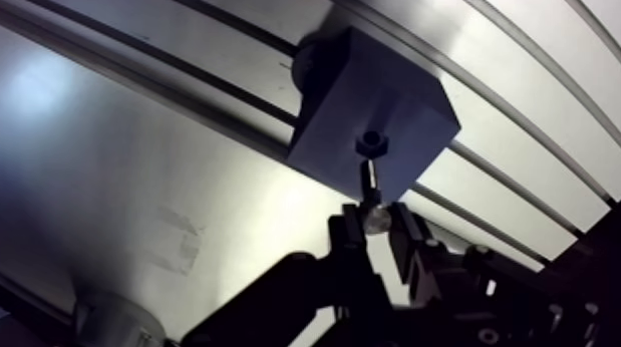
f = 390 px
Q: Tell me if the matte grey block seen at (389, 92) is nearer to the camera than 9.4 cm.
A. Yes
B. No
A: B
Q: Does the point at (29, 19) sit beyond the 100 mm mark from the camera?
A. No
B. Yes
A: B
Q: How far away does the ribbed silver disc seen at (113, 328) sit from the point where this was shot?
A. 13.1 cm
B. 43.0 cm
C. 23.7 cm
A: B
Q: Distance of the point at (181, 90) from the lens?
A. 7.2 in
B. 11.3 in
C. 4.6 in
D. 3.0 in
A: B
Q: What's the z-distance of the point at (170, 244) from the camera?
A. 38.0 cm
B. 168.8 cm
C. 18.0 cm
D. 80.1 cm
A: A
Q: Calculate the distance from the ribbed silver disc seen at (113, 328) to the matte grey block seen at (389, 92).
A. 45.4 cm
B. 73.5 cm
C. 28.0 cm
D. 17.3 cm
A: A
